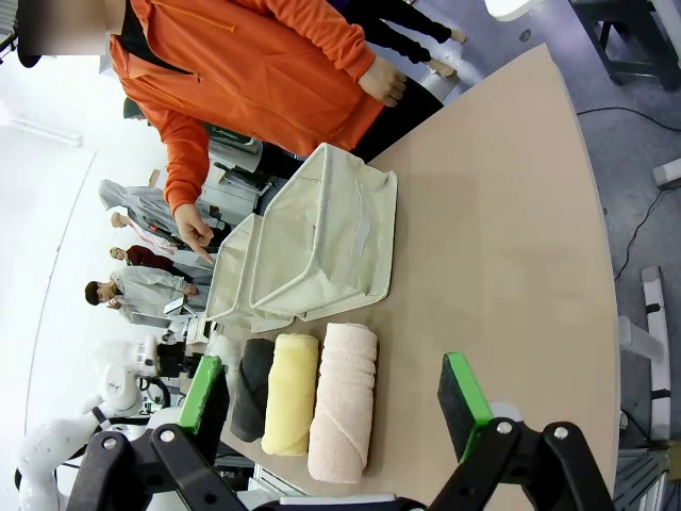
- is a 0.1 m opening between the fingers wide enough for the pink towel near (x=342, y=425)?
(A) No (B) Yes
- (B) Yes
- Looking through the camera, how would the pink towel near (x=342, y=425) have to move, left/right, up/down and forward/back, to end up at the yellow towel near (x=296, y=351)?
(A) right by 0.08 m, then up by 0.06 m, then forward by 0.18 m (B) left by 0.08 m, then up by 0.06 m, then forward by 0.18 m (C) left by 0.08 m, then down by 0.06 m, then forward by 0.18 m (D) right by 0.08 m, then down by 0.06 m, then forward by 0.18 m
- (B) left by 0.08 m, then up by 0.06 m, then forward by 0.18 m
